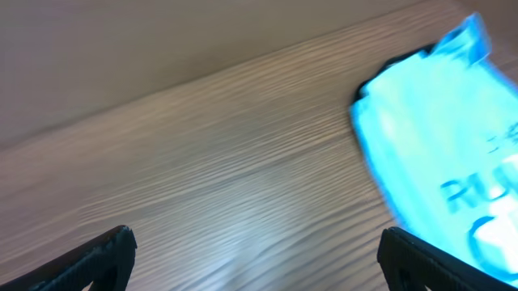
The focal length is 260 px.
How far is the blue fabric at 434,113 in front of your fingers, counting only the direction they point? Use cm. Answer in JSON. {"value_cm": 23.7}
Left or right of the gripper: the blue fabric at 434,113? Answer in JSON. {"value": "right"}
